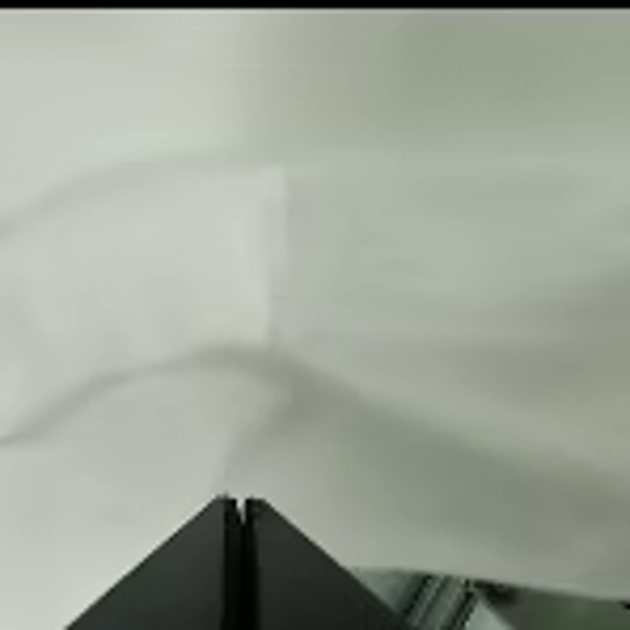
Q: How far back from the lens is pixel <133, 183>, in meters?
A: 0.235
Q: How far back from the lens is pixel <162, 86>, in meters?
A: 0.233
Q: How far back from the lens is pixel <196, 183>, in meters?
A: 0.251
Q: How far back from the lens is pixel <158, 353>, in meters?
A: 0.257
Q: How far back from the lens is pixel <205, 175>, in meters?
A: 0.252
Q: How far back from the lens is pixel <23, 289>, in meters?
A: 0.222
